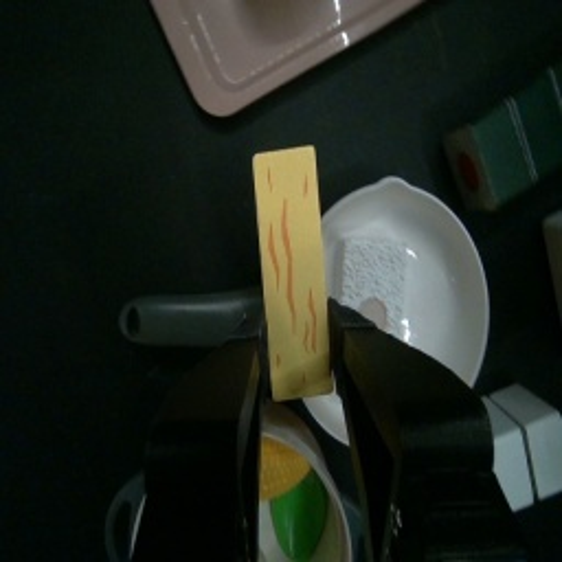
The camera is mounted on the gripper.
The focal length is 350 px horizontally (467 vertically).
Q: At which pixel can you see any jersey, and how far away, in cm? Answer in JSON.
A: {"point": null, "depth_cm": null}
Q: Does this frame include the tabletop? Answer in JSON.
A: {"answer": true}
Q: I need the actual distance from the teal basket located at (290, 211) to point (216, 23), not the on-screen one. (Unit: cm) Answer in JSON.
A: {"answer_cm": null}
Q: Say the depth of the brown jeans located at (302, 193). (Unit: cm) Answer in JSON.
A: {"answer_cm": null}
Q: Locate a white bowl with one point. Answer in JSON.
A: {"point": [429, 260]}
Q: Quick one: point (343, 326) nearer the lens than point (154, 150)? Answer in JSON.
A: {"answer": true}
